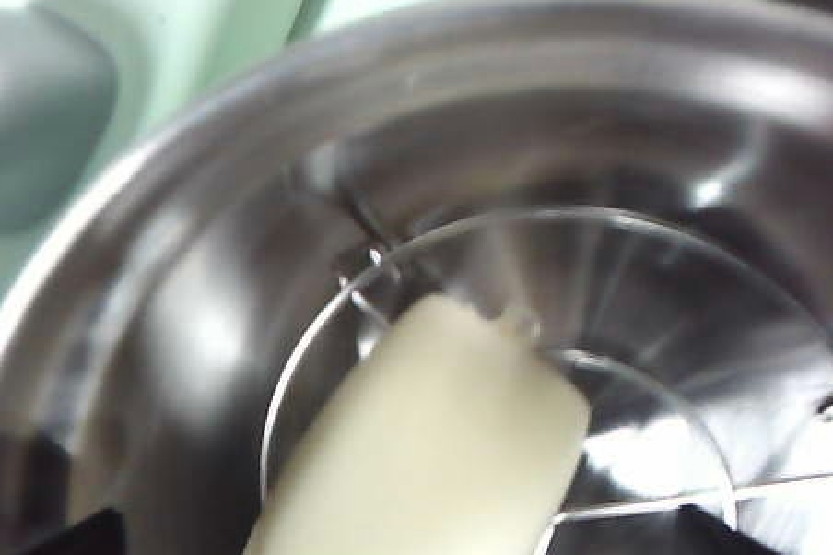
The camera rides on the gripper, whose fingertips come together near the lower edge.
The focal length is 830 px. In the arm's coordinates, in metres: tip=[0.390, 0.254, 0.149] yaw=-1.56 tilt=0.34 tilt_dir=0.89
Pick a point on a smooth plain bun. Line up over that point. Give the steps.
Smooth plain bun: pixel (410, 504)
Where the gripper would land: (404, 534)
Gap right in the picture ≈ 0.003 m
Gap up in the picture ≈ 0.009 m
Picture right, in the arm's axes = (cos(yaw), sin(yaw)) = (cos(-1.56), sin(-1.56)) = (0.011, -1.000)
Picture up, in the arm's axes = (-sin(yaw), cos(yaw)) = (1.000, 0.011)
Move = gap right * picture right + gap up * picture up = 0.003 * (0.011, -1.000) + 0.009 * (1.000, 0.011) = (0.009, -0.003) m
Target = tip + move = (0.390, 0.254) + (0.009, -0.003) = (0.399, 0.251) m
Length of the move = sqrt(0.009^2 + (-0.003)^2) = 0.009 m
Already lined up (within 0.02 m)? 0.009 < 0.02, so yes
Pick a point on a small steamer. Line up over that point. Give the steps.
Small steamer: pixel (568, 50)
Where the gripper would land: (404, 534)
Gap right in the picture ≈ 0.021 m
Gap up in the picture ≈ 0.067 m
Picture right, in the arm's axes = (cos(yaw), sin(yaw)) = (cos(-1.56), sin(-1.56)) = (0.011, -1.000)
Picture up, in the arm's axes = (-sin(yaw), cos(yaw)) = (1.000, 0.011)
Move = gap right * picture right + gap up * picture up = 0.021 * (0.011, -1.000) + 0.067 * (1.000, 0.011) = (0.067, -0.020) m
Target = tip + move = (0.390, 0.254) + (0.067, -0.020) = (0.457, 0.234) m
Length of the move = sqrt(0.067^2 + (-0.020)^2) = 0.070 m
Already lined up (within 0.02 m)? 0.070 >= 0.02, so no
